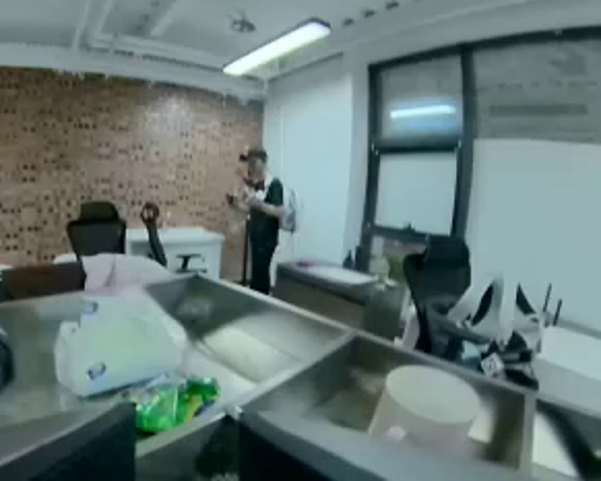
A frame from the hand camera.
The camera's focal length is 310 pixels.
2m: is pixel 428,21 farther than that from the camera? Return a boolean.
true
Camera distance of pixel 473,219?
approximately 273cm
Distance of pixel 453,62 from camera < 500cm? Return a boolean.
true
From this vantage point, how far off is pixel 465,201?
approximately 275cm
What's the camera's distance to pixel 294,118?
approximately 362cm
